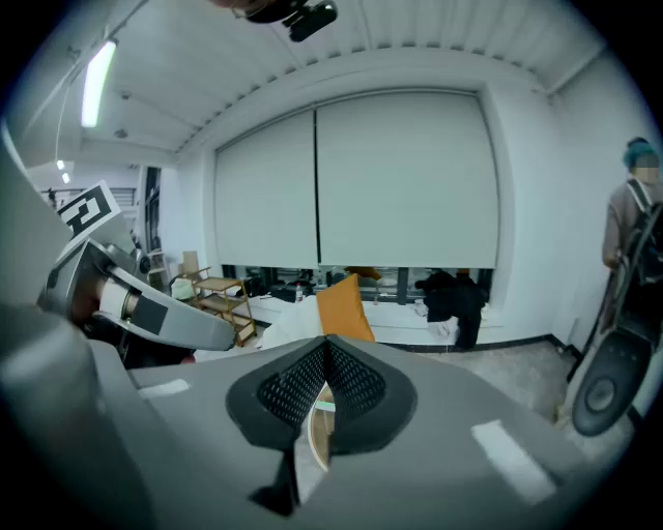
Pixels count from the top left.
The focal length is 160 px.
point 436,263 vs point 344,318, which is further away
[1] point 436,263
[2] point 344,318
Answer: 1
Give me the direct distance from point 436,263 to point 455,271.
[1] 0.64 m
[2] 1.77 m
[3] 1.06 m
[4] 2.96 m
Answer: 1
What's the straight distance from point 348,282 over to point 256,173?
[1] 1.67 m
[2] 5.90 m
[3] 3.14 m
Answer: 1
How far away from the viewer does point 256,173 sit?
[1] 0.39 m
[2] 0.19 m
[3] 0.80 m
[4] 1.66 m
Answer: 4
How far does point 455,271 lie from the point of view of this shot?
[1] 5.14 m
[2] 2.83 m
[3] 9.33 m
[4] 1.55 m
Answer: 4
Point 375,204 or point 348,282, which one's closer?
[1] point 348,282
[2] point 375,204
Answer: 1
